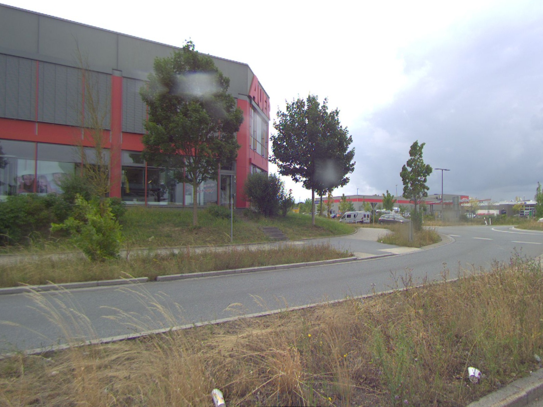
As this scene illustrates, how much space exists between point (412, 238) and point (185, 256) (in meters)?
10.8

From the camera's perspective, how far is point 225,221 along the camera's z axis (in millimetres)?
18969

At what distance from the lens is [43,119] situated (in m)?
20.1

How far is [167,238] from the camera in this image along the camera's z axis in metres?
15.3

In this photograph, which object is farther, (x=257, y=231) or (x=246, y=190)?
(x=246, y=190)

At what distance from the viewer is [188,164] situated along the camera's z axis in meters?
16.5

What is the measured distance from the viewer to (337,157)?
64.9 feet

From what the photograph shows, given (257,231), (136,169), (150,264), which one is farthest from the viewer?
(136,169)

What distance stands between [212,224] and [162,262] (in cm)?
920

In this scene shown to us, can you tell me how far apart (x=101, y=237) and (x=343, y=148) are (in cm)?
1555

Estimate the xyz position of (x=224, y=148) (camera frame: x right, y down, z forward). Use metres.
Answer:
(-2.27, -2.58, 16.52)

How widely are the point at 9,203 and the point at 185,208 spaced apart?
9783 millimetres

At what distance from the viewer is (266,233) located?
660 inches

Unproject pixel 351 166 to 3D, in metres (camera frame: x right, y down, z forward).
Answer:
(4.99, -2.19, 20.47)

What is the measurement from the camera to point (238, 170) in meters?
25.4

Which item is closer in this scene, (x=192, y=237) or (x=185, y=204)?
(x=192, y=237)

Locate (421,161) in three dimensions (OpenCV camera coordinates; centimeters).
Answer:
(1040, -282, 2246)

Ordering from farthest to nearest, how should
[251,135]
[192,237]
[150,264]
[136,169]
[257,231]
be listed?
[136,169]
[251,135]
[257,231]
[192,237]
[150,264]

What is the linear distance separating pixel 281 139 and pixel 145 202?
387 inches

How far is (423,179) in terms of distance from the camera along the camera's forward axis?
2232 cm

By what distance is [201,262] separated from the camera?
9.36 m

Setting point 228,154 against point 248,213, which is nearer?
point 228,154

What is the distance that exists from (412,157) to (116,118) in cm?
1959
